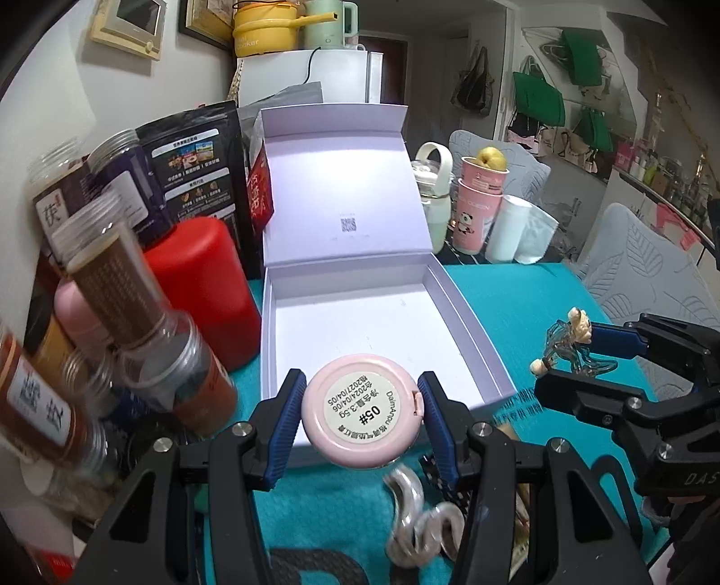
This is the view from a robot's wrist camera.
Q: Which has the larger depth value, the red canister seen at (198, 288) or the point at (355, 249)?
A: the point at (355, 249)
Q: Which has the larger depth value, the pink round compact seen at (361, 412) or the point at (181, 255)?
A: the point at (181, 255)
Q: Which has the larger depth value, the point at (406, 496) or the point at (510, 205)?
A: the point at (510, 205)
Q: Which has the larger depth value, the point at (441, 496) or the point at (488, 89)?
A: the point at (488, 89)
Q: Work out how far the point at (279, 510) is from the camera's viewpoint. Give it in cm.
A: around 18.2 centimeters
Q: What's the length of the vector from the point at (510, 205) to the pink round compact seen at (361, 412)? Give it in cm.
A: around 45.7 centimeters
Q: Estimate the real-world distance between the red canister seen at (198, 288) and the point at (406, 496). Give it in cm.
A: around 24.2 centimeters
